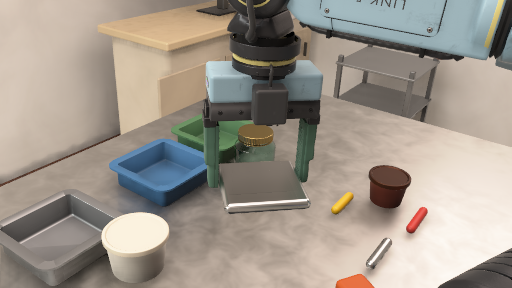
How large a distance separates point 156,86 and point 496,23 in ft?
6.542

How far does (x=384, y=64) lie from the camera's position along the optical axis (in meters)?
2.501

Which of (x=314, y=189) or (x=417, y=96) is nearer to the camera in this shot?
(x=314, y=189)

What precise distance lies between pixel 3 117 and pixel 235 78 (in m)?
2.091

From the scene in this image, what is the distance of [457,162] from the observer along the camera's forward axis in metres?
1.171

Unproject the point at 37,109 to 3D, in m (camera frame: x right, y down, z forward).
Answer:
(-1.059, -0.167, 2.342)

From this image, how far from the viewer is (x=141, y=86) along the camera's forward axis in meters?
2.293

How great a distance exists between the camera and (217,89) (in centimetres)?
45.8

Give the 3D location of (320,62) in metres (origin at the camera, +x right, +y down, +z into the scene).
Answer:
(0.428, -0.540, 3.203)

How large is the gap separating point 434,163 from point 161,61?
1370mm

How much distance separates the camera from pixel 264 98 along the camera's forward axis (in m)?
0.448

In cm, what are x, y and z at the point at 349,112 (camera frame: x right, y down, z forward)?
(27.4, -9.2, 141.6)

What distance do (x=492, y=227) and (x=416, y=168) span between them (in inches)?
9.32

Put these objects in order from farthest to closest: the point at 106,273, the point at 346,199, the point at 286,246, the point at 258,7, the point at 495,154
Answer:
the point at 495,154, the point at 346,199, the point at 286,246, the point at 106,273, the point at 258,7

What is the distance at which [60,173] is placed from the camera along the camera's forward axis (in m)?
1.044

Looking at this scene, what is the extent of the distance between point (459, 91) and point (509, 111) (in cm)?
28.0

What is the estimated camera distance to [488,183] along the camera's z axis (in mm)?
1089

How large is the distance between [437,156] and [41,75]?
1879 mm

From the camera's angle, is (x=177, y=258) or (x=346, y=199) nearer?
(x=177, y=258)

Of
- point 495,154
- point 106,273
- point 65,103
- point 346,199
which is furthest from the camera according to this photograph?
point 65,103

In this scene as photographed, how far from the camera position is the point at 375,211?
97.0 centimetres

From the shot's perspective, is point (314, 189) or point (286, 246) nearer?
point (286, 246)

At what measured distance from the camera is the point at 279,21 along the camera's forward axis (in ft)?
1.466
